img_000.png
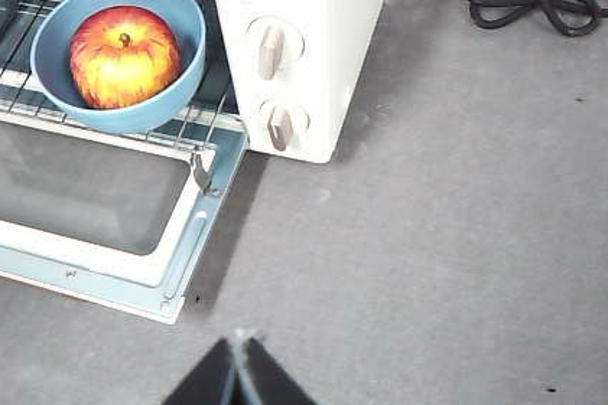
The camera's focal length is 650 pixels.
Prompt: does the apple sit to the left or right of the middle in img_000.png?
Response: left

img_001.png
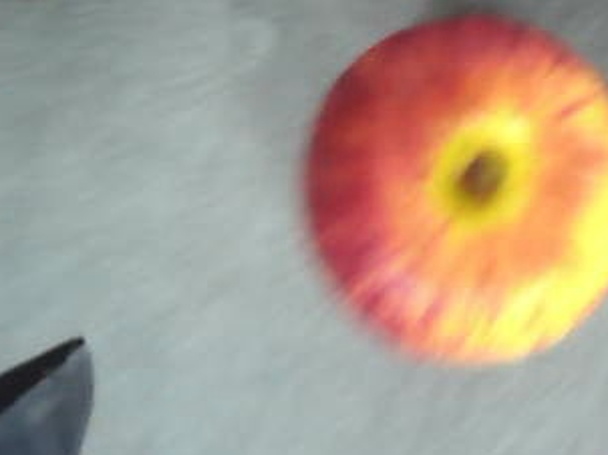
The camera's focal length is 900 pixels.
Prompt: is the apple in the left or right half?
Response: right

